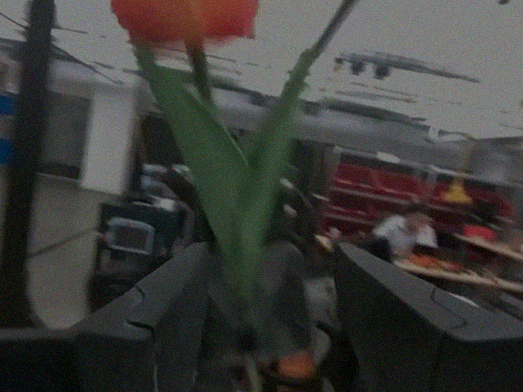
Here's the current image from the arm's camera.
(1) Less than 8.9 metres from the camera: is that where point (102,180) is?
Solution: Yes
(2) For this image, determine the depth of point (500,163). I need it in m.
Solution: Roughly 4.87 metres
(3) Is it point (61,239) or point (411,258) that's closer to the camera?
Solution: Point (411,258)
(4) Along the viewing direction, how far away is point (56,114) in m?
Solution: Roughly 4.86 metres
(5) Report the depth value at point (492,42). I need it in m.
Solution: Roughly 3.64 metres
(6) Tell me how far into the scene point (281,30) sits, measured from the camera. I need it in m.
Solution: Roughly 3.57 metres
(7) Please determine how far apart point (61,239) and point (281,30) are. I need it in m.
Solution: Roughly 3.33 metres
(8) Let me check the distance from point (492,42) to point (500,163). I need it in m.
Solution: Roughly 1.87 metres
